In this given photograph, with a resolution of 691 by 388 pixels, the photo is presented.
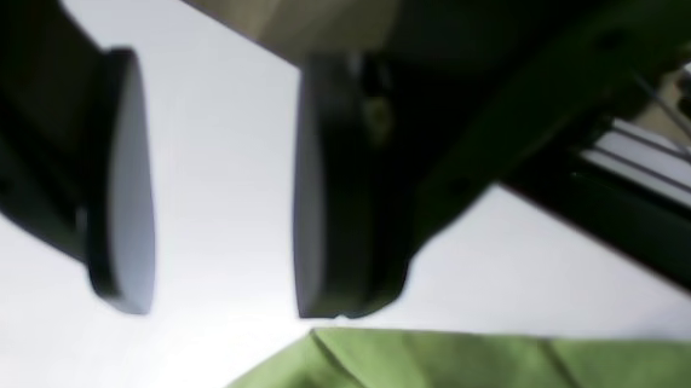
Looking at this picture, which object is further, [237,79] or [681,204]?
[681,204]

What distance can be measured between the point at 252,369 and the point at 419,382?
61mm

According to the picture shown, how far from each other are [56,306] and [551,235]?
0.262 metres

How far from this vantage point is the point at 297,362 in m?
0.200

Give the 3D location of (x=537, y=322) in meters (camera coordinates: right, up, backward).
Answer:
(0.047, -0.032, -0.172)

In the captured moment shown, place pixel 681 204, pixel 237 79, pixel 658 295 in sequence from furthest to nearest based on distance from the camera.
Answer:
1. pixel 681 204
2. pixel 237 79
3. pixel 658 295

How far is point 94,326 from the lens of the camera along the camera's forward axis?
0.984 ft

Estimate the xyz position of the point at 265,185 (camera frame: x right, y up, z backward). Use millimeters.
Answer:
(-30, 3, -247)

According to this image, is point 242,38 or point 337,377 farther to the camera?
point 242,38

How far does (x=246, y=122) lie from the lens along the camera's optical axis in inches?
10.39

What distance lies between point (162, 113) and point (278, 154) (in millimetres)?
91

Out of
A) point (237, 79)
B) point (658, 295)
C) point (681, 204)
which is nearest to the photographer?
point (658, 295)

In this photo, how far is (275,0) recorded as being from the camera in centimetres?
139.1

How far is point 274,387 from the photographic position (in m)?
0.202

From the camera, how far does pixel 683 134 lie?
33.34 inches

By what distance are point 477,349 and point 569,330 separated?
0.072ft

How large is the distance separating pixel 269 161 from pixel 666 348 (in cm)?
14.4

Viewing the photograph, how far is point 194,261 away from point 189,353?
3.8 centimetres

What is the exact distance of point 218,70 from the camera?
0.942 ft

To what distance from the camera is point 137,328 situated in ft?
0.907

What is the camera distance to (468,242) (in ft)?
0.624

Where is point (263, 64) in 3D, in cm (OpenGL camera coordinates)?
(-3.3, 5.3, -26.7)
